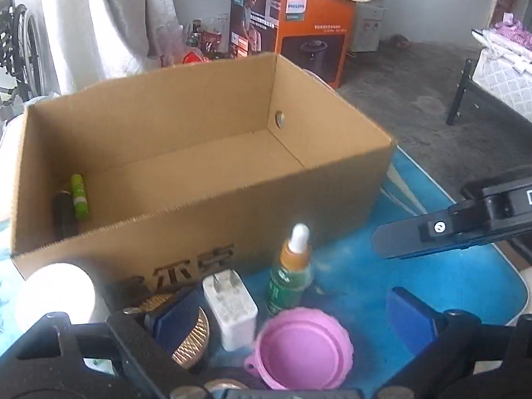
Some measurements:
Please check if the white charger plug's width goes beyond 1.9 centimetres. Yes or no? yes
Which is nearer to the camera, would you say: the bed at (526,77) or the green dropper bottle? green dropper bottle
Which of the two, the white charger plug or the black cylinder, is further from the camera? black cylinder
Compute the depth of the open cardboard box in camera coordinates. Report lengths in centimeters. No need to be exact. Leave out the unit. 24
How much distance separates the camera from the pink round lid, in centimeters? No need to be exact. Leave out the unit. 23
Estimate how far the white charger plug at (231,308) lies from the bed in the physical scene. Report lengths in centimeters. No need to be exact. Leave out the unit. 153
